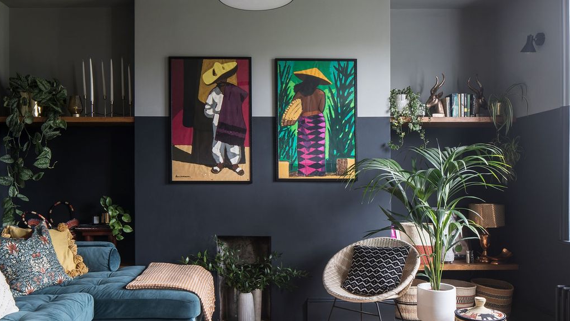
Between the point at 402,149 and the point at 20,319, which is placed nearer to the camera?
the point at 20,319

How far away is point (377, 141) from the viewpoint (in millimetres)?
4377

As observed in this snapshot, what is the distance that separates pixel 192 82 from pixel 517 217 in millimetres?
3261

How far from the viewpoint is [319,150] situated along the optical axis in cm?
434

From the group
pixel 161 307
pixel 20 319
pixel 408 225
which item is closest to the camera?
pixel 20 319

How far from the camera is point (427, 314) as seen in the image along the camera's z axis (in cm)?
354

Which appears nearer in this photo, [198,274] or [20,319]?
[20,319]

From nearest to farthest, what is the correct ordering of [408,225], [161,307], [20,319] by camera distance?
1. [20,319]
2. [161,307]
3. [408,225]

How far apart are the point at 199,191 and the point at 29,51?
7.59 feet

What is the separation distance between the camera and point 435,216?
11.9ft

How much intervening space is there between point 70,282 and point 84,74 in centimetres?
210

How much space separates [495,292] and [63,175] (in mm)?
4281

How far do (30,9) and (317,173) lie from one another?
11.0ft

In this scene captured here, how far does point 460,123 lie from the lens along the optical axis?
4.39m

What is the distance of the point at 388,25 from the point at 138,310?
3273 millimetres

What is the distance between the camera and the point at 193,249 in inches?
172

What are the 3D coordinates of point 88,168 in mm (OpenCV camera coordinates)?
(-1989, 75, 4732)

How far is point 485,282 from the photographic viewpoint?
4582 millimetres

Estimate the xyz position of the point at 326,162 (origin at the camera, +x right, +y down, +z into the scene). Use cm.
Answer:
(39, 2, 434)

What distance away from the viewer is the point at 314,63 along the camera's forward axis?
4.36 m

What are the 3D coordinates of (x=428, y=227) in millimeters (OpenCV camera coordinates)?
(1168, 543, 3805)

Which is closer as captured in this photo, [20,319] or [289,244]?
[20,319]

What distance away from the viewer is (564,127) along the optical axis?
3649 millimetres
